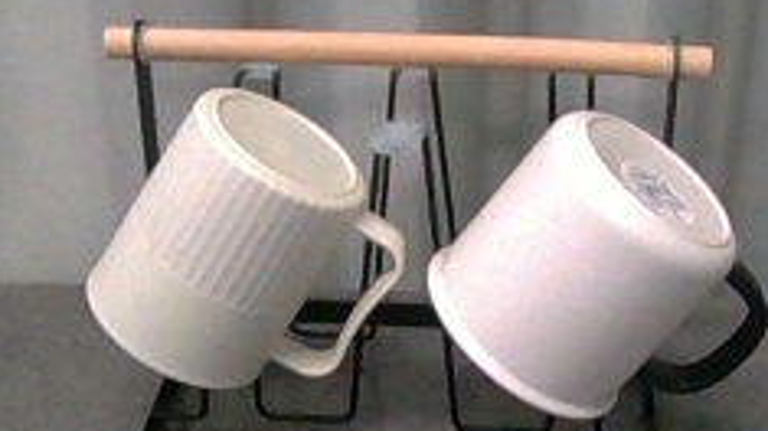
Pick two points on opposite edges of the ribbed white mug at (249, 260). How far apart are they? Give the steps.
Actual span: about 11.6 cm
Opposite edges: (171, 378), (331, 139)
Span in pixels = sqrt((331 - 171)^2 + (378 - 139)^2) = 288 px
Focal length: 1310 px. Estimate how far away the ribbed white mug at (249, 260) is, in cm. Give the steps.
Distance from the camera = focal length * actual span / span in pixels = 1310 * 11.6 / 288 = 52.8 cm
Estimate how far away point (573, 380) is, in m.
0.49
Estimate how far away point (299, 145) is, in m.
0.52
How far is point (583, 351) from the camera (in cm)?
48.8
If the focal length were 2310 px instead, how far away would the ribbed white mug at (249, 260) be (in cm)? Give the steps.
Distance from the camera = focal length * actual span / span in pixels = 2310 * 11.6 / 288 = 93.0 cm
